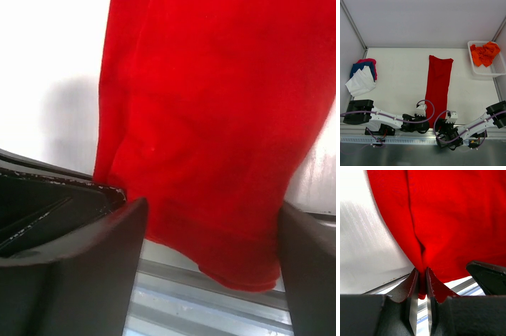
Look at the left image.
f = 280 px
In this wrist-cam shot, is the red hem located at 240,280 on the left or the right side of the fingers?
Right.
